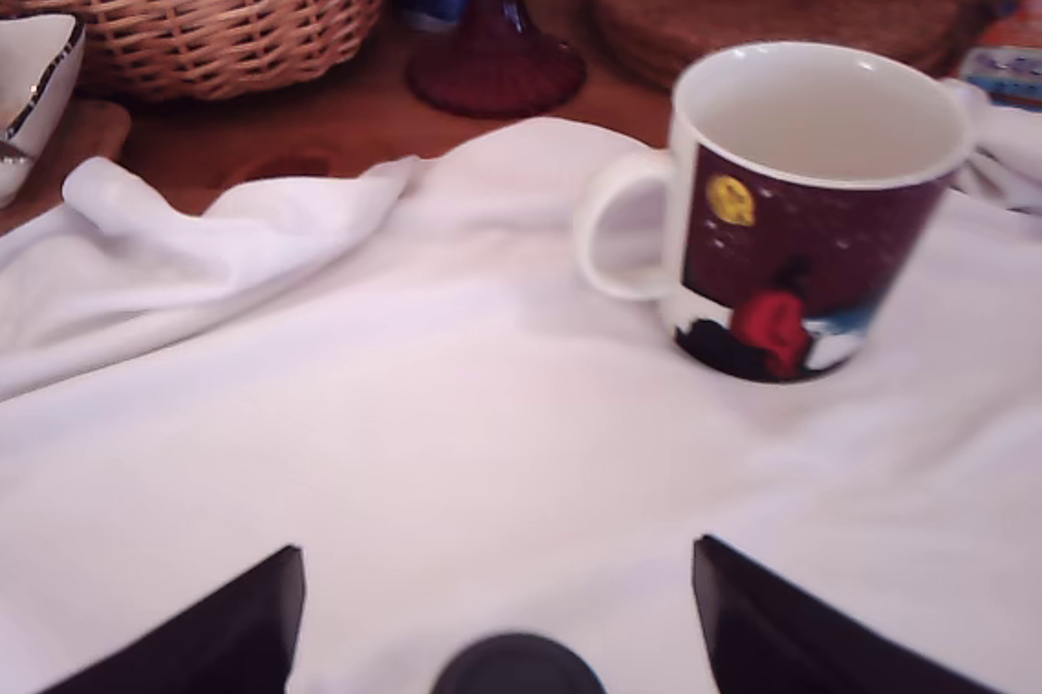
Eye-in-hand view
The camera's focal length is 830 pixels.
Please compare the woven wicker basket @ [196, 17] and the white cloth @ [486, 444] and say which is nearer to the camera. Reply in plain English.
The white cloth is closer to the camera.
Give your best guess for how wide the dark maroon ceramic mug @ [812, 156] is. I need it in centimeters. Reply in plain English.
Probably around 7.4 cm.
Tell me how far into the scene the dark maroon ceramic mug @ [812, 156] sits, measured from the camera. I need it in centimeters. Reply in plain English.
The camera is 28.2 cm from the dark maroon ceramic mug @ [812, 156].
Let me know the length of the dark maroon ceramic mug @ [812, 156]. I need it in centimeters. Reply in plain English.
About 10.6 cm, I think.
